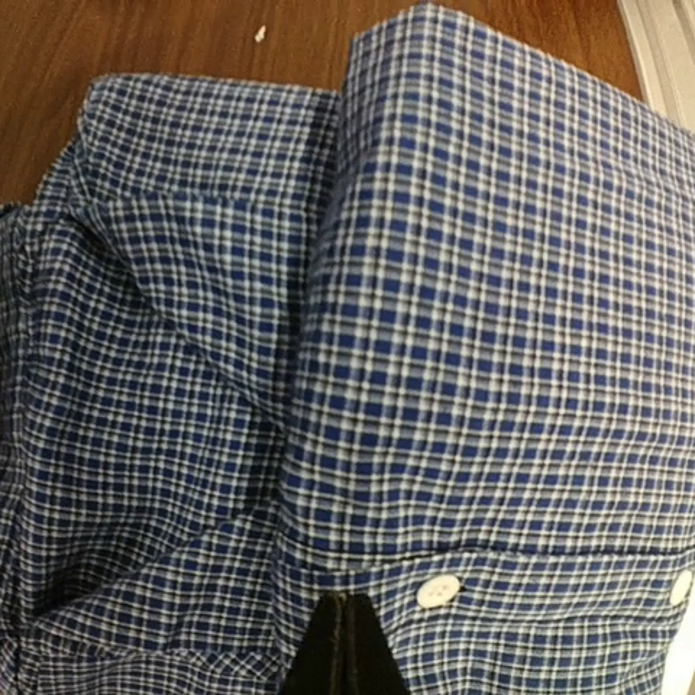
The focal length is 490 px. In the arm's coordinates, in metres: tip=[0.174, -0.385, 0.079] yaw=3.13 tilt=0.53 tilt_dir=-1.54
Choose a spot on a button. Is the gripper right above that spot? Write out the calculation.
Button: at (439, 591)
Where the gripper would land: (344, 614)
Offset right in the image ≈ 0.025 m
Offset up in the image ≈ -0.008 m, after correcting for the viewing angle (in raw pixels, the point is above the landing spot)
Image right, in the arm's axes = (cos(yaw), sin(yaw)) = (cos(3.13), sin(3.13)) = (-1.000, 0.012)
Image up, in the arm's axes = (-sin(yaw), cos(yaw)) = (-0.012, -1.000)
Move = offset right · image right + offset up · image up = 0.025 · (-1.000, 0.012) + (-0.008) · (-0.012, -1.000) = (-0.025, 0.008) m
Target = tip + move = (0.174, -0.385) + (-0.025, 0.008) = (0.149, -0.377) m
Distance to move = √((-0.025)² + 0.008²) = 0.026 m
Lined up (within 0.02 m)? 0.026 ≥ 0.02, so no
